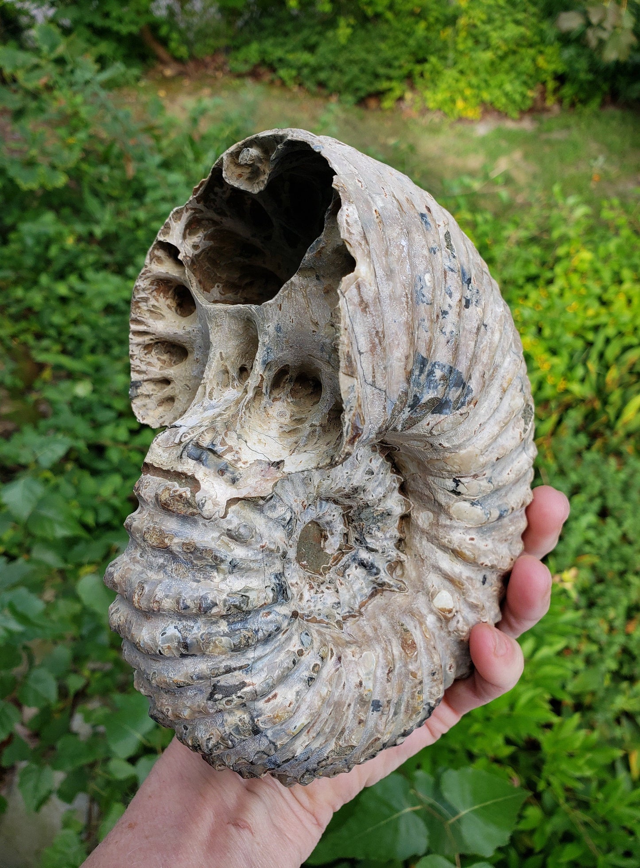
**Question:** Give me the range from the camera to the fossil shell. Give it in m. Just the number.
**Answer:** 0.209

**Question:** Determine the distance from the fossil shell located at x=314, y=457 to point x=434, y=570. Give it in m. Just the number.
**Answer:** 0.069

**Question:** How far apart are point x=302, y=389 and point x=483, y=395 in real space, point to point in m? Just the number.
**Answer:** 0.059

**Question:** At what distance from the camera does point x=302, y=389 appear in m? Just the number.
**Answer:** 0.228

